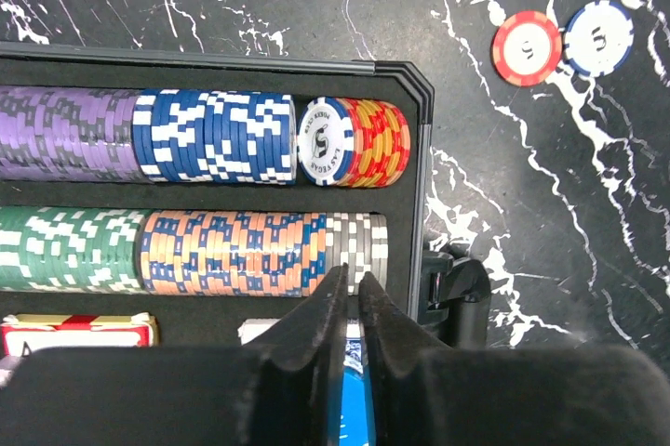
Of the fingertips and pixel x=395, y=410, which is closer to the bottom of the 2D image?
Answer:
pixel x=395, y=410
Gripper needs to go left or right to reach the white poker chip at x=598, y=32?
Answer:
right
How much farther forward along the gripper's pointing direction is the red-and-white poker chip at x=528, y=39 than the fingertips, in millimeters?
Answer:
140
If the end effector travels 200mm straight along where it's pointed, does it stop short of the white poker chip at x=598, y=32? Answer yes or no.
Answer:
no
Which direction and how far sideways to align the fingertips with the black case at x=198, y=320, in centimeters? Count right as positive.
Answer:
-7
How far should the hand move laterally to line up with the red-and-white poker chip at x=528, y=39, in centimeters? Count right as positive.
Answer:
10
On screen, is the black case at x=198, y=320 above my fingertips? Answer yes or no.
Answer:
no
